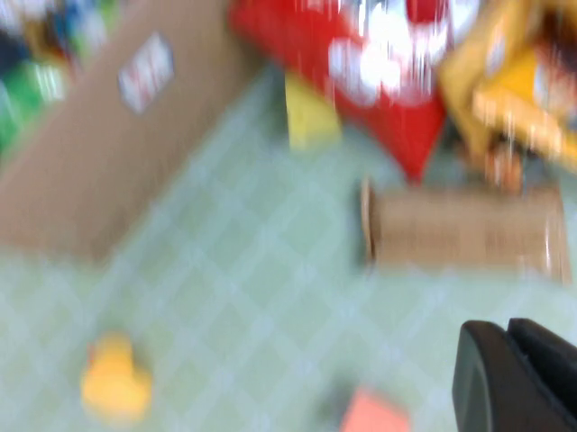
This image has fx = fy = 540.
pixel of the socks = socks not found
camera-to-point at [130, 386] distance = 40.7 centimeters
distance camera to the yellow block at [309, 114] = 37.5 centimeters
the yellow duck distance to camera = 40.5 centimeters
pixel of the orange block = [374, 416]
